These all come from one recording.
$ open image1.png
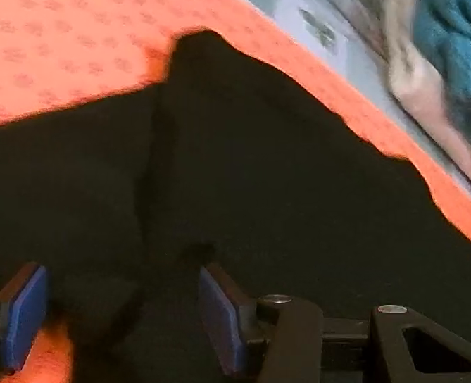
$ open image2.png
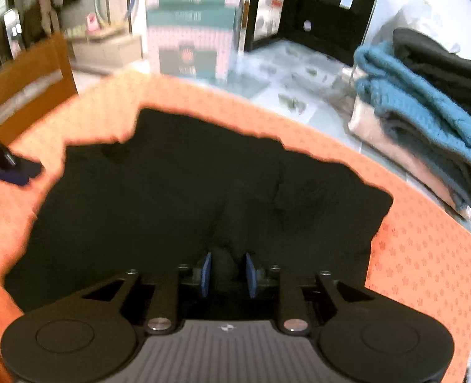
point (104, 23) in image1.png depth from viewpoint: 33.3 centimeters
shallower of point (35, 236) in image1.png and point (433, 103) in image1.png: point (35, 236) in image1.png
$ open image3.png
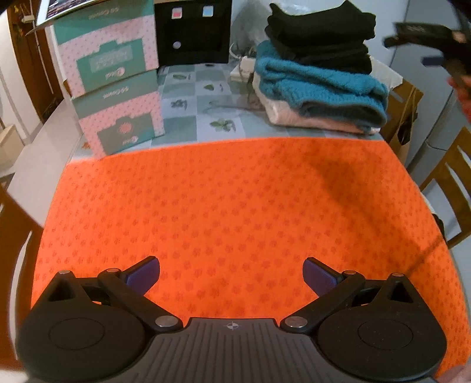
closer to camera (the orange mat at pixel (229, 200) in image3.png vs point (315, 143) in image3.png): the orange mat at pixel (229, 200) in image3.png
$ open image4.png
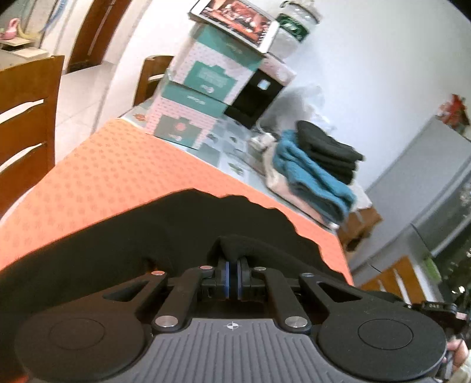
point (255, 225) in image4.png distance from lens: 46.9 centimeters
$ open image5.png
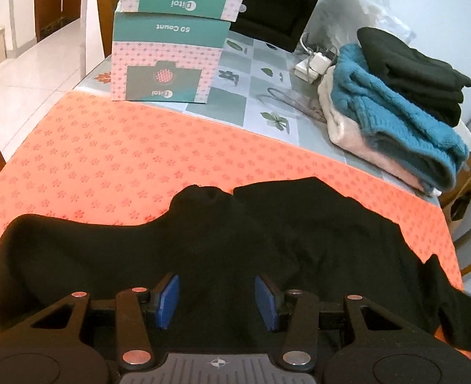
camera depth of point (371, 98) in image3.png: 38.2 centimeters
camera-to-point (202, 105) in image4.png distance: 48.6 centimeters
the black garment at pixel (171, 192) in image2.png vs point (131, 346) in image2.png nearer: point (131, 346) in image2.png
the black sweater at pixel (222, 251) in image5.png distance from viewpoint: 24.7 centimeters
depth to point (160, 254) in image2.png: 14.9 centimeters
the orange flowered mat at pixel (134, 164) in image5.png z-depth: 32.0 centimeters
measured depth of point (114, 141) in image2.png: 23.8 centimeters
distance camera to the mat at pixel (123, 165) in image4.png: 38.4 centimeters
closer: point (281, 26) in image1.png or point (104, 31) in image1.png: point (104, 31) in image1.png
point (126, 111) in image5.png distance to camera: 37.5 centimeters
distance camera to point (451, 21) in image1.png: 51.9 centimeters
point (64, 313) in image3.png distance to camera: 5.2 centimeters
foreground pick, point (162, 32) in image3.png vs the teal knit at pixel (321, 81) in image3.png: the teal knit at pixel (321, 81) in image3.png
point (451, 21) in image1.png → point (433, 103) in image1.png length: 9.2 centimeters
